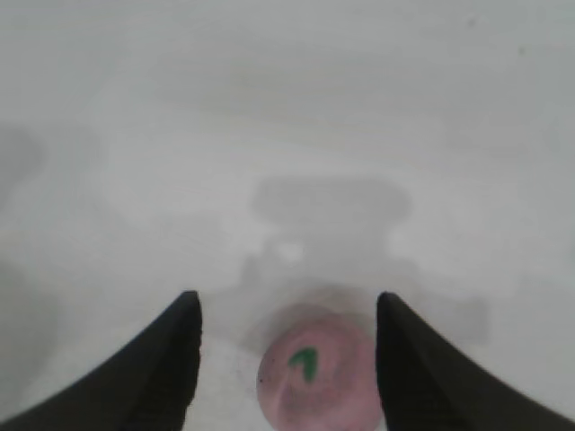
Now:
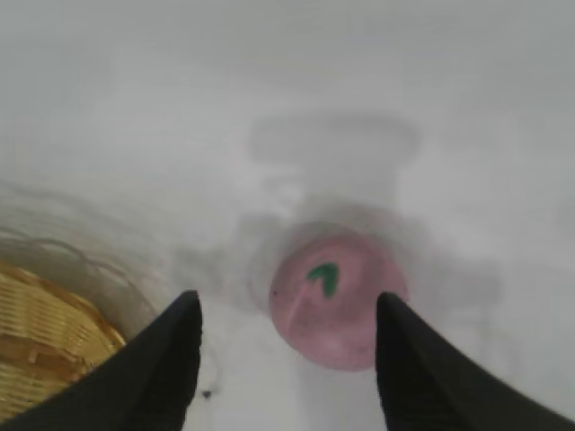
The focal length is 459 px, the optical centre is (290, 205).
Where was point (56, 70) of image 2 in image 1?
[54, 185]
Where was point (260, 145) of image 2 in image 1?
[240, 238]
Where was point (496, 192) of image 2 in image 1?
[457, 268]
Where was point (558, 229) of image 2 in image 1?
[517, 298]
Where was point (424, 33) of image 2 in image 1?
[377, 133]
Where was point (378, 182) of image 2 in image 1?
[350, 265]
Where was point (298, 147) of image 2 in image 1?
[275, 238]
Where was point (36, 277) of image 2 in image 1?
out of view
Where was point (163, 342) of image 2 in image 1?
on the gripper
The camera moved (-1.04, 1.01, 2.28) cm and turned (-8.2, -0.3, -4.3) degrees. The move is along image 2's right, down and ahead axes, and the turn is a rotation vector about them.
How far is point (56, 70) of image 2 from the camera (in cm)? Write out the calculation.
Same point in image 1: (54, 185)
Lens distortion: small
Without the rotation = (54, 185) rotated by (8.2, 0.3, 4.3) degrees = (57, 100)
Parallax in y = 100 - 70 = 30 px
Pixels from centre = 100 - 205 = -105 px
Depth = (focal length · move down - pixels from centre · move ahead) / parallax = (459 · 1.01 - (-105) · 2.28) / 30 = (463.59 - (-239.4)) / 30 = 702.99 / 30 = 23.4 cm
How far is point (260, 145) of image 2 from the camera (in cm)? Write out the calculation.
Same point in image 1: (240, 238)
Lens distortion: small
Without the rotation = (240, 238) rotated by (8.2, 0.3, 4.3) degrees = (243, 169)
Parallax in y = 169 - 145 = 24 px
Pixels from centre = 169 - 205 = -36 px
Depth = (focal length · move down - pixels from centre · move ahead) / parallax = (459 · 1.01 - (-36) · 2.28) / 24 = (463.59 - (-82.08)) / 24 = 545.67 / 24 = 22.7 cm
